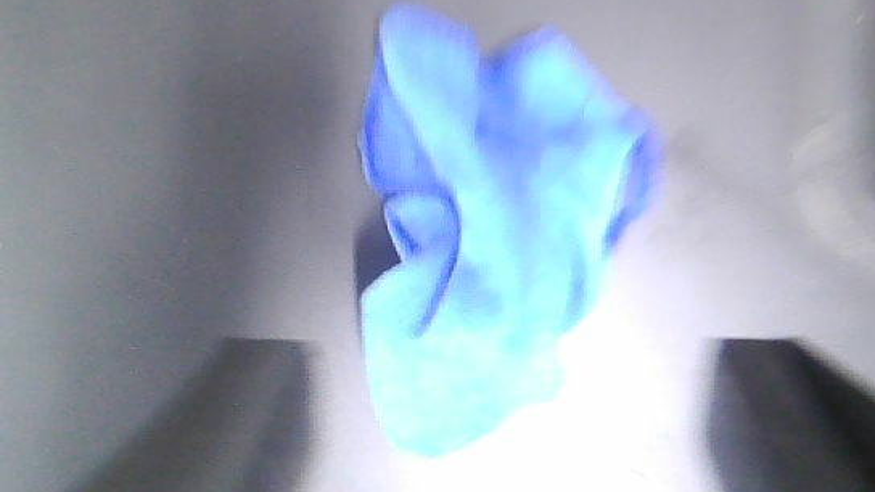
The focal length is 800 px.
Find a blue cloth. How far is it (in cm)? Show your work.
Pixel: (512, 169)
Edges: (459, 447), (528, 36)
Apparent size = √((528 - 459)² + (447 - 36)²) = 417 px
True size ≈ 14.9 cm
Depth = focal length · true size / apparent size = 800 · 14.9 / 417 = 28.6 cm
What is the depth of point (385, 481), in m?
0.292
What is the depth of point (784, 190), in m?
0.307
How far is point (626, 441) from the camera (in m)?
0.301
